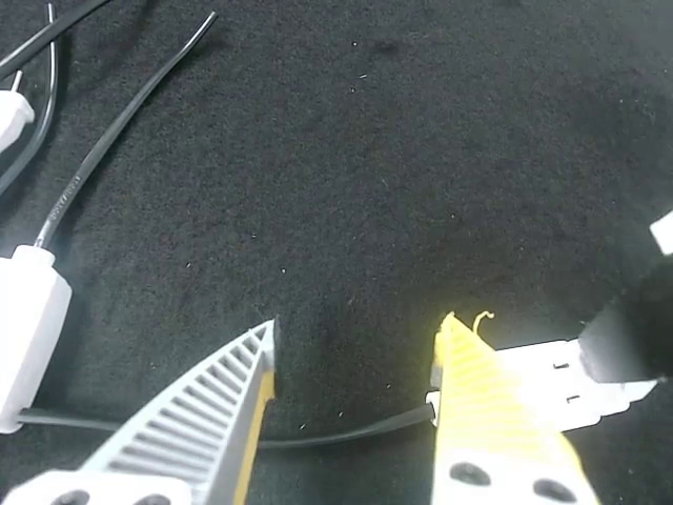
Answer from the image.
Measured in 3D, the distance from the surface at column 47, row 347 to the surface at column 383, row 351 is 4.7 inches.
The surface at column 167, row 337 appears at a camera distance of 6.9 inches.
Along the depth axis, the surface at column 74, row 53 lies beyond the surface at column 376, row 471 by 2.0 inches.
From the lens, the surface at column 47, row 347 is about 6.4 inches away.
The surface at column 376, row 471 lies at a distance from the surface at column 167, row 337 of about 3.5 inches.
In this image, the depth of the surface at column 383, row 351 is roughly 7.3 inches.
